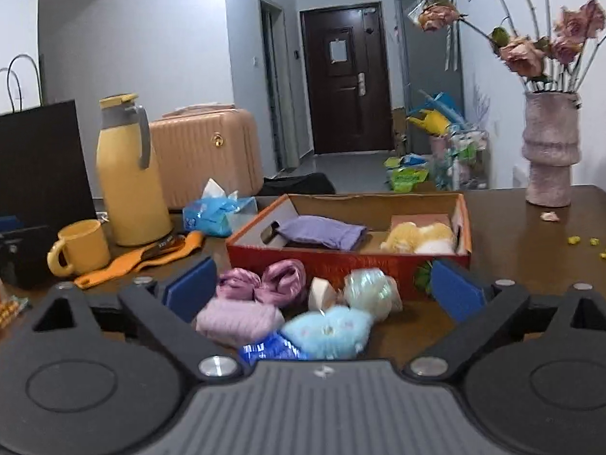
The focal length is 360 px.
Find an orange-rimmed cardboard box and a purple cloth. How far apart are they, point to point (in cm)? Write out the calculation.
Orange-rimmed cardboard box: pixel (371, 210), depth ≈ 64.4 cm
Purple cloth: pixel (309, 229), depth ≈ 60.7 cm
Gap in the image plane ≈ 11.4 cm
Depth gap = 64.4 - 60.7 = 3.7 cm
Total distance = √(gap in the image plane² + depth gap²) = √(11.4² + 3.7²) = 12.0 cm
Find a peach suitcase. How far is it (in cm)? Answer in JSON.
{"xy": [199, 142], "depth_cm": 78.8}
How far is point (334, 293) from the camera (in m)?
0.434
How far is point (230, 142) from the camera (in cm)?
77.6
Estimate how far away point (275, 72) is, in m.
4.134
